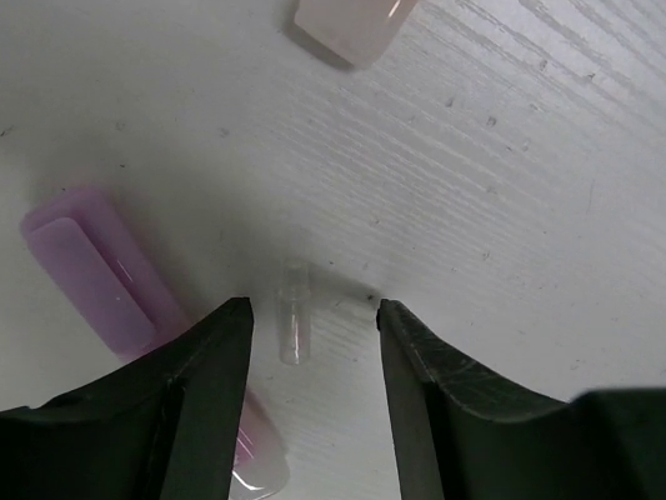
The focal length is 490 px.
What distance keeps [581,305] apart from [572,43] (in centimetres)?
8.2

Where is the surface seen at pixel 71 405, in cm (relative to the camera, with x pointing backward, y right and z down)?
(-6.9, -3.7, 2.2)

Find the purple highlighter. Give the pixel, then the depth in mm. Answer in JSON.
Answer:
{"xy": [98, 274], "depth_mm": 127}

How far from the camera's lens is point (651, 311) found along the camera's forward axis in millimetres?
164

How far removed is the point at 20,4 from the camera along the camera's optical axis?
0.374 feet

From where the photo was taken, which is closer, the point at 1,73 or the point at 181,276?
the point at 1,73

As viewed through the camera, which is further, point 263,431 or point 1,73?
point 263,431

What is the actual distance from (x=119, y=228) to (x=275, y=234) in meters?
0.04

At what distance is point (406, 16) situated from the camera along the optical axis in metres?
0.12

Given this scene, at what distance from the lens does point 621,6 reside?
0.13 m

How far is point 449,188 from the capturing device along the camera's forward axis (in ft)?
0.46

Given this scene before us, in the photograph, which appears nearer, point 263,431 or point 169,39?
point 169,39

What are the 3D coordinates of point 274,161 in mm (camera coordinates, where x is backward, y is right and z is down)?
(-134, -16, -24)

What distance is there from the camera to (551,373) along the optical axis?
0.559 ft

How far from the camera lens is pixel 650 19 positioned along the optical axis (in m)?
0.13

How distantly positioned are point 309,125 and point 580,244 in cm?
9.2

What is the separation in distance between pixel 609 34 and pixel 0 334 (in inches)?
7.59

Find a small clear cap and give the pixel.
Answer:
(293,328)

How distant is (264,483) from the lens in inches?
7.00
